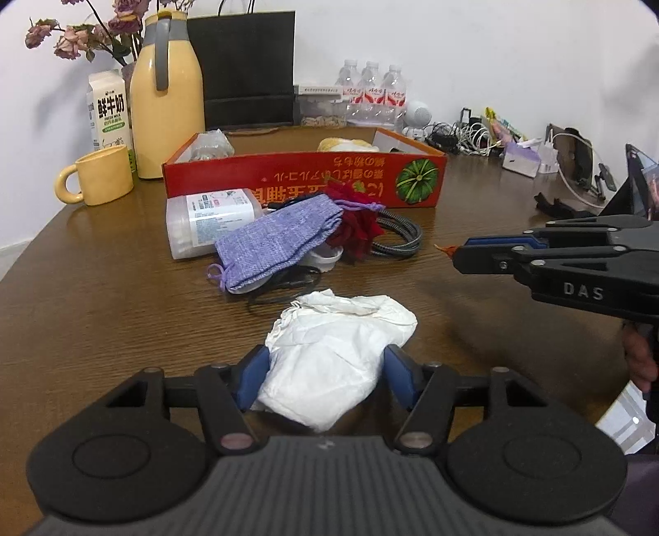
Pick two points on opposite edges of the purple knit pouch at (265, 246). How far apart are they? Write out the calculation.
Actual size ≈ 9.3 cm
Opposite edges: (223, 265), (342, 212)
Size in pixels = √((342 − 223)² + (265 − 212)²) = 130 px
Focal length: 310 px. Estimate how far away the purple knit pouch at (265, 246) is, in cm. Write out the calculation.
Distance from the camera = focal length × actual size ÷ size in pixels = 310 × 9.3 ÷ 130 = 22.2 cm
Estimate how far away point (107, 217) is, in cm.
34.1
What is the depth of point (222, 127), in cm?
57.9
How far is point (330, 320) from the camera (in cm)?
15.8
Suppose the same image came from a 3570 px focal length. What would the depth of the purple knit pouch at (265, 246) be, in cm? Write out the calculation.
Distance from the camera = focal length × actual size ÷ size in pixels = 3570 × 9.3 ÷ 130 = 255.4 cm
